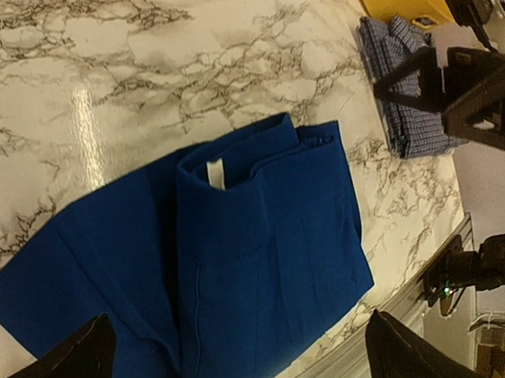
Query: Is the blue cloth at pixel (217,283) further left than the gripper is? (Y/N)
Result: Y
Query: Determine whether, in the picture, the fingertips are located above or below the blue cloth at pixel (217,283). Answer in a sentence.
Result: In the picture, the fingertips are below the blue cloth at pixel (217,283).
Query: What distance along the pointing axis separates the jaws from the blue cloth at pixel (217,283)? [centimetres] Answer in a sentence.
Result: The remaining forward travel before the fingers are even with the blue cloth at pixel (217,283) is 6 centimeters.
